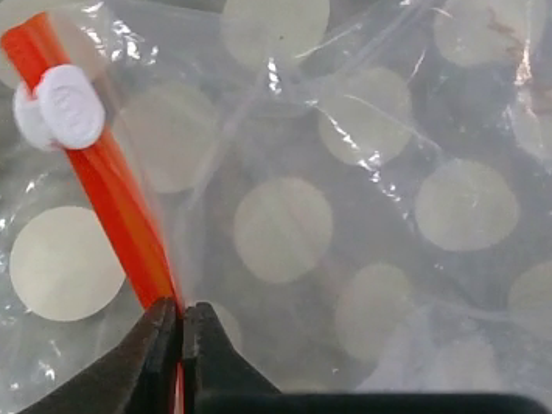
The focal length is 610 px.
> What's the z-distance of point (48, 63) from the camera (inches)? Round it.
5 in
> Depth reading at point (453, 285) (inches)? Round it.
8 in
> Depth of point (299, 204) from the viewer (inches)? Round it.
7 in
